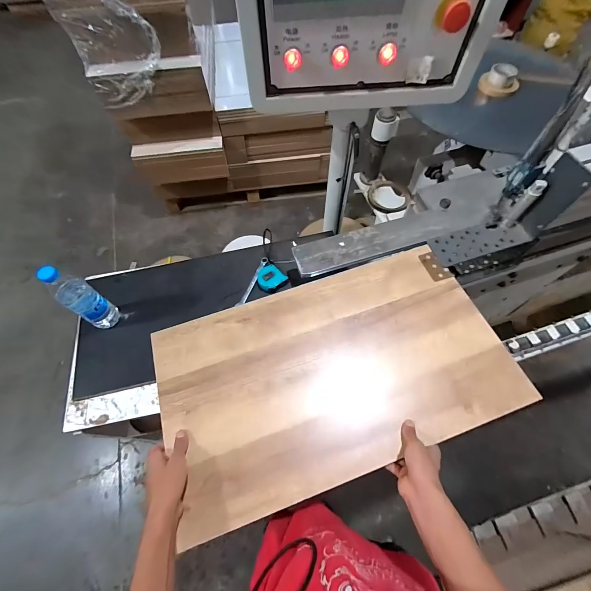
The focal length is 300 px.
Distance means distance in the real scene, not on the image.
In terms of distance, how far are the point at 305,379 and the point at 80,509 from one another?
1242 millimetres

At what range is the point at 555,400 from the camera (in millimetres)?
1396

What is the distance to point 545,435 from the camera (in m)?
1.351

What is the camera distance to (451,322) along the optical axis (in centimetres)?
64.5

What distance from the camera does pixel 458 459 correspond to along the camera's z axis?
1.321 metres

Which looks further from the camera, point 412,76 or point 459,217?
point 459,217

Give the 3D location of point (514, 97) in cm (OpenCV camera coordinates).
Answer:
(76.2, -68.7, 104.8)

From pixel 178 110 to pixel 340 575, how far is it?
1.670 m

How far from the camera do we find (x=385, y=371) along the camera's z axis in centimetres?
60.9

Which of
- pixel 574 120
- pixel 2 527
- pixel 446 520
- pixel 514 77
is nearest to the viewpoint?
pixel 446 520

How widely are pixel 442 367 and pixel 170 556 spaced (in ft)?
1.792

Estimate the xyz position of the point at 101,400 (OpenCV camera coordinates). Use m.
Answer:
(-0.442, 0.239, 0.688)

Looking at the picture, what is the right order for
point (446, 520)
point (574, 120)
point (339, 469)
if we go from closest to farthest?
1. point (446, 520)
2. point (339, 469)
3. point (574, 120)

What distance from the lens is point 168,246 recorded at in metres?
2.036

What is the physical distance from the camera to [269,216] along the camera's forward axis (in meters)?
1.998

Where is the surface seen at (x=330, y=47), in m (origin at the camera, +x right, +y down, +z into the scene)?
(0.057, -0.408, 0.496)

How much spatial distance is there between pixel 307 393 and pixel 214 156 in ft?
5.002

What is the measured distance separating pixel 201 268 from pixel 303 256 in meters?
0.283

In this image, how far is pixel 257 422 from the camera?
571 millimetres

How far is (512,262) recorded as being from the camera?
29.26 inches

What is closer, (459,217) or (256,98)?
(256,98)

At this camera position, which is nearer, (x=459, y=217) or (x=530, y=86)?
(x=459, y=217)

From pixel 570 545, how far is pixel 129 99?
2340 millimetres
